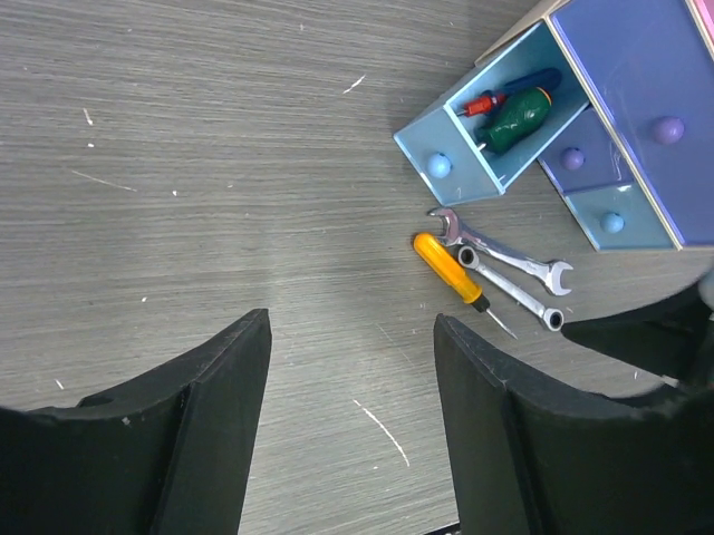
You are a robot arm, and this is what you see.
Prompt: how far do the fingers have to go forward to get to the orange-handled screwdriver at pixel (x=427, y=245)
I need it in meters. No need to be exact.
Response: The orange-handled screwdriver at pixel (x=427, y=245): 0.16 meters.

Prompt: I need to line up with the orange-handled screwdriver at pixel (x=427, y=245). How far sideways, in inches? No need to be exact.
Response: Maybe 2 inches to the right.

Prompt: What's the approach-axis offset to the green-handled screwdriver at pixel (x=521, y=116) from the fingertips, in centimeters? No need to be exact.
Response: The green-handled screwdriver at pixel (x=521, y=116): 23 centimeters.

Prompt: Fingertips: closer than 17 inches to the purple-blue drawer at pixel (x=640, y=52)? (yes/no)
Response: yes

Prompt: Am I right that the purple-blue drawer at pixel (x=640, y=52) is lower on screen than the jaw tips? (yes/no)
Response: No.

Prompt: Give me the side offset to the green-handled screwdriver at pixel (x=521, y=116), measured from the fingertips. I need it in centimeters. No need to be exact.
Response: I'd say 13 centimeters to the right.

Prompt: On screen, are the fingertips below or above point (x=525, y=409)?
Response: In the image, the fingertips are above point (x=525, y=409).

